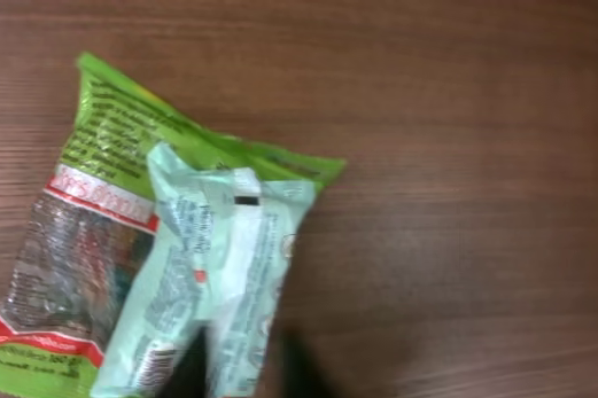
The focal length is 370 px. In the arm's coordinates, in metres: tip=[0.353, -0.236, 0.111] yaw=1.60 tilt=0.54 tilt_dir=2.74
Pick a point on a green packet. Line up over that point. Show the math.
Green packet: at (29, 353)
Going straight down, the gripper lands at: (193, 271)
Offset right in the picture ≈ -0.084 m
Offset up in the picture ≈ -0.040 m
Picture right, in the arm's axes = (cos(yaw), sin(yaw)) = (cos(1.60), sin(1.60)) = (-0.029, 1.000)
Picture up, in the arm's axes = (-sin(yaw), cos(yaw)) = (-1.000, -0.029)
Move = offset right × picture right + offset up × picture up = -0.084 × (-0.029, 1.000) + (-0.040) × (-1.000, -0.029) = (0.042, -0.083) m
Goal = tip + move = (0.353, -0.236) + (0.042, -0.083) = (0.395, -0.319) m
Distance to move = √(0.042² + (-0.083)²) = 0.093 m
Lined up before the move (within 0.02 m)? 0.093 ≥ 0.02, so no
